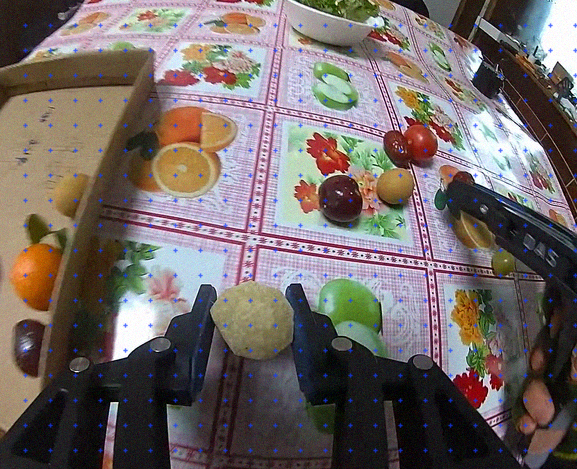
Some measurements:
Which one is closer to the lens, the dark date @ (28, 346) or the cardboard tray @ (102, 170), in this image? The dark date.
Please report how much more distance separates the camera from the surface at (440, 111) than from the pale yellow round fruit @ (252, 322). 187 millimeters.
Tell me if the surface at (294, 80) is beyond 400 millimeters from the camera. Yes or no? No.
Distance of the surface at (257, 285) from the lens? 104 millimeters.
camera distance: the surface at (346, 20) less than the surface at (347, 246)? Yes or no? No.
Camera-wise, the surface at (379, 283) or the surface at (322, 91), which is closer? The surface at (379, 283).
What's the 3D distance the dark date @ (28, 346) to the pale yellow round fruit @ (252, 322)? 105 millimeters.
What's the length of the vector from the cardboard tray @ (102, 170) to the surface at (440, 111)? 354 millimeters.
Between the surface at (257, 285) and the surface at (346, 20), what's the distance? 306 millimeters.
